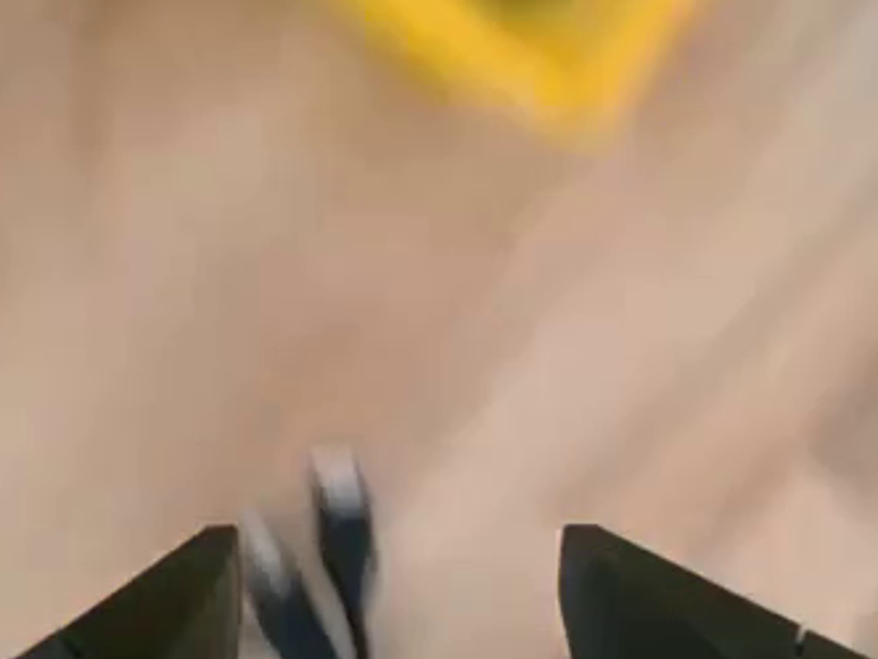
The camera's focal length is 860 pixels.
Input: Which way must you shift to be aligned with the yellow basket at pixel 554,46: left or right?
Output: Right
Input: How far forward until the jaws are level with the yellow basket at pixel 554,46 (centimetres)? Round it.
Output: Approx. 3 cm
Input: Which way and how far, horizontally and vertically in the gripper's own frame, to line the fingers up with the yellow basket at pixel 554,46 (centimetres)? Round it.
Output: Right by 2 cm; up by 6 cm
